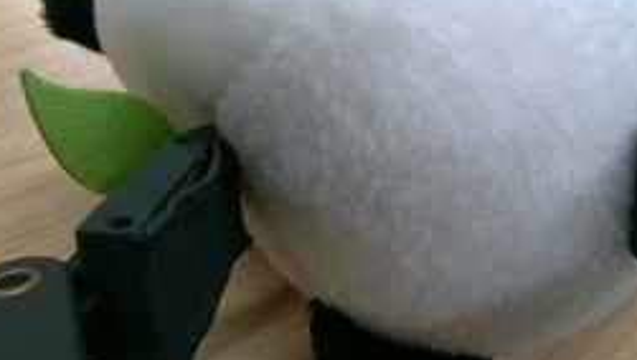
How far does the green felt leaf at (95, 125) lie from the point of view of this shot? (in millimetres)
106 millimetres
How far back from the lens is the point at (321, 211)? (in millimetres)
94 millimetres
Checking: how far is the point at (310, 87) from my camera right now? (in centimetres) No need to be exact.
9 centimetres
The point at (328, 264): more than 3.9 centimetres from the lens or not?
yes
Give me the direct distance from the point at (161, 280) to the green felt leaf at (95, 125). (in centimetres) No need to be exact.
5 centimetres
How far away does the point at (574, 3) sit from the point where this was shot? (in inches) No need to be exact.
4 inches
